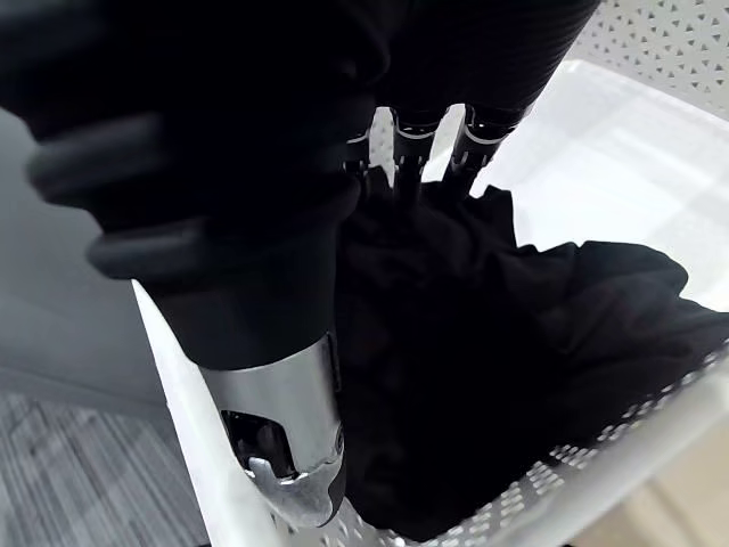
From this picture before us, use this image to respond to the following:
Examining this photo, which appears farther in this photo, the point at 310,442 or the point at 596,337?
the point at 596,337

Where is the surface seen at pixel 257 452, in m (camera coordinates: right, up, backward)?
(-0.021, -0.035, -0.072)

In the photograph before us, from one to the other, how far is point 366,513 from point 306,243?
14.0 centimetres

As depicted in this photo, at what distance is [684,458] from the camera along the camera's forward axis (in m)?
0.115

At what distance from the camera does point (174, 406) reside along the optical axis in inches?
5.97

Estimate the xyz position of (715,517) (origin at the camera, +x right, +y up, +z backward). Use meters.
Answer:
(0.127, -0.082, -0.116)

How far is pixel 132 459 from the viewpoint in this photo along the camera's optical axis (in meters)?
0.817

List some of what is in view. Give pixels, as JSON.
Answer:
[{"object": "black clothes", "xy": [537, 331]}]

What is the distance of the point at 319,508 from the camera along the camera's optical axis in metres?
0.084

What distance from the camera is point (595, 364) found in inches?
5.70

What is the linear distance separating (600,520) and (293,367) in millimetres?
131

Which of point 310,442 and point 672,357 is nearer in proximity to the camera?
point 310,442

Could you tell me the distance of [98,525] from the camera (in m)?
0.757

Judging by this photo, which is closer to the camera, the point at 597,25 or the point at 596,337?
the point at 596,337

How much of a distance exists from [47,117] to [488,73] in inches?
3.22

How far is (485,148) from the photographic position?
5.24 inches

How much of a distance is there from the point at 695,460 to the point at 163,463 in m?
0.934

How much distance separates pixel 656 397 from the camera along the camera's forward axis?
0.128 metres
